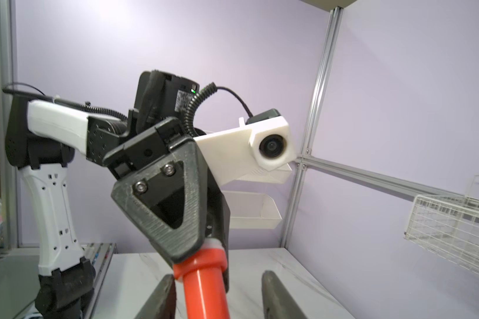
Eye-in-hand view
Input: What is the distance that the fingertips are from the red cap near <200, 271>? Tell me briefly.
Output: The gap from the gripper tips to the red cap near <200, 271> is around 16 millimetres.
